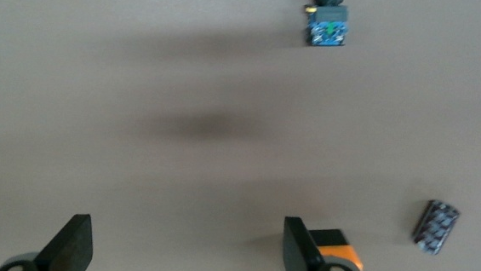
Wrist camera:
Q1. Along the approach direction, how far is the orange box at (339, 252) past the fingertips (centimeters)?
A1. 21.5 centimeters

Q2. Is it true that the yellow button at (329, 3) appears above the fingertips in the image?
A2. yes

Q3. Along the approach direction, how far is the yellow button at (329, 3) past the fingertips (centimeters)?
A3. 18.1 centimeters

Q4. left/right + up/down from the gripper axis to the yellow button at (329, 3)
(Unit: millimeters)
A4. right 130 millimeters / up 141 millimeters

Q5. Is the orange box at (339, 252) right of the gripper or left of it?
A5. right

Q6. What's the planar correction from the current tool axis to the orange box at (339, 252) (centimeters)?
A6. right 16.6 centimeters / down 14.5 centimeters

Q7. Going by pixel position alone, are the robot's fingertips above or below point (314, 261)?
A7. above

